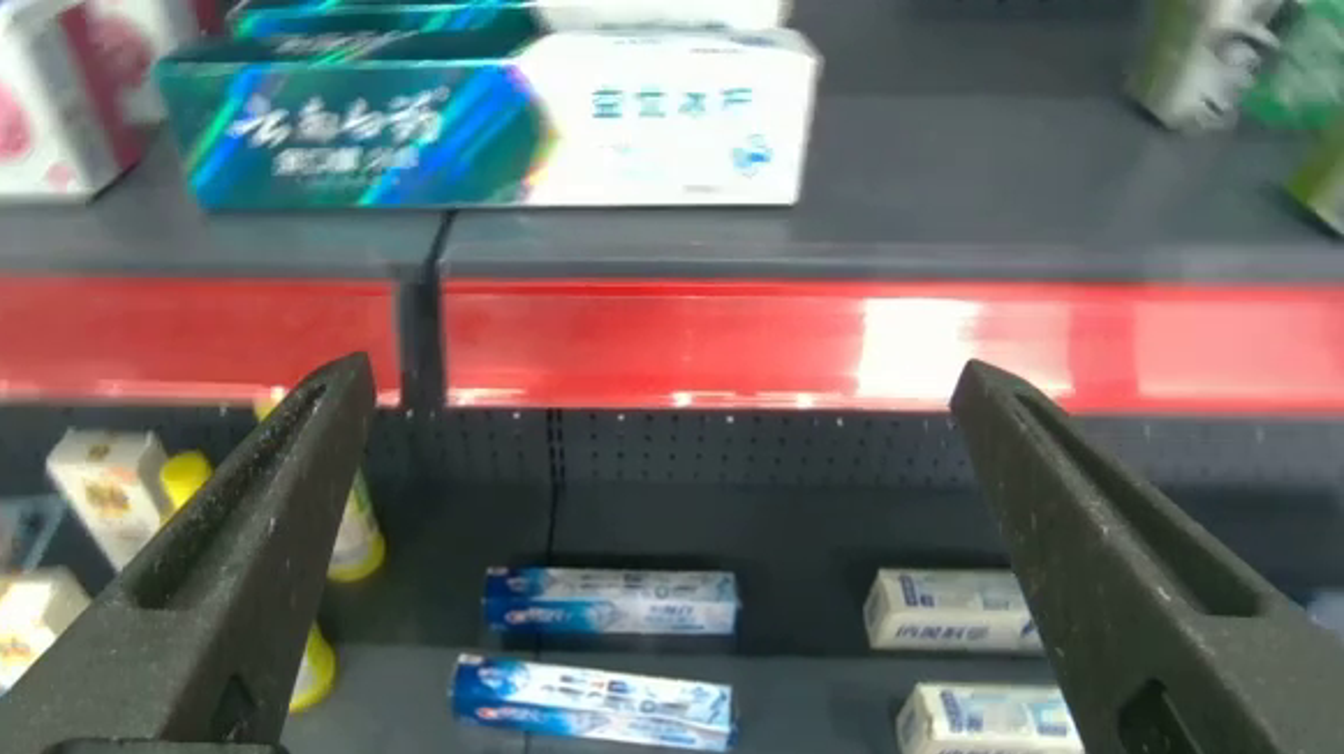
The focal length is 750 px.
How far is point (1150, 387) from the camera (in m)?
0.240
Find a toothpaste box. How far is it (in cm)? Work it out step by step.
Location: (540, 697)
Opposite edges: (452, 687), (732, 721)
Span in pixels = sqrt((732 - 452)^2 + (721 - 687)^2) = 282 px
Real span: about 19.9 cm
Distance = focal length * real span / span in pixels = 750 * 19.9 / 282 = 52.9 cm
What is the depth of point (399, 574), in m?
0.643
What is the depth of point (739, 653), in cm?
60.0
